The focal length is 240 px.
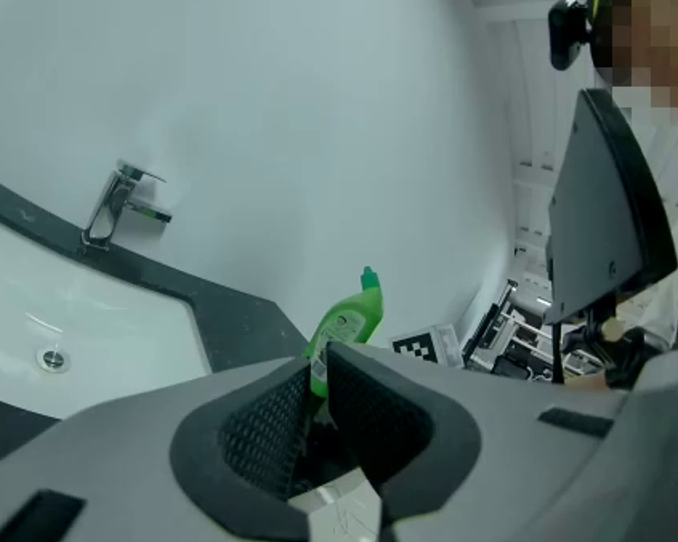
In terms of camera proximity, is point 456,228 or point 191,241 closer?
point 191,241

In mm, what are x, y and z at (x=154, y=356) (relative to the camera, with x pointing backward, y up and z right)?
(-266, -122, -236)

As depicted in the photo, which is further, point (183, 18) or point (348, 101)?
point (348, 101)

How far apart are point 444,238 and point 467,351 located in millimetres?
1799

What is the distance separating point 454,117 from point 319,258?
0.980 metres

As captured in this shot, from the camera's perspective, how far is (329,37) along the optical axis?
1.531 ft

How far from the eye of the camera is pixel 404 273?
1231mm

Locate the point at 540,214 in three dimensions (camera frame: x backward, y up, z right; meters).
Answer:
(-2.676, 0.644, 2.680)

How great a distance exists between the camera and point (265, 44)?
38.7 centimetres

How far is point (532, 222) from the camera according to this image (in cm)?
296.4

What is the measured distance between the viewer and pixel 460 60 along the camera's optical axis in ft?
2.858

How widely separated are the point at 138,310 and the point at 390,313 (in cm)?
116.0

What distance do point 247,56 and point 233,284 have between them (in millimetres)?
567

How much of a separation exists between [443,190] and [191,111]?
1172 mm

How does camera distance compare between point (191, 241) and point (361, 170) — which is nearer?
point (191, 241)

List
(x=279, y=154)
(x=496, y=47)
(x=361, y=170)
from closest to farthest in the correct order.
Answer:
1. (x=279, y=154)
2. (x=361, y=170)
3. (x=496, y=47)

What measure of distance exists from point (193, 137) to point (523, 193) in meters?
3.364

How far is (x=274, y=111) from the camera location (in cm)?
48.6

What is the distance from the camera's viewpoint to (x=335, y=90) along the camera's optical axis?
1.834ft

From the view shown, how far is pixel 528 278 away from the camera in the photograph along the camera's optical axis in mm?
4416

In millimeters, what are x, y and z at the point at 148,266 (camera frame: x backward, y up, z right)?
(-416, -5, -390)

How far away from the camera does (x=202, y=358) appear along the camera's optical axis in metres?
0.324

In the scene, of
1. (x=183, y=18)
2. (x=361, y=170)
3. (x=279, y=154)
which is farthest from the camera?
(x=361, y=170)
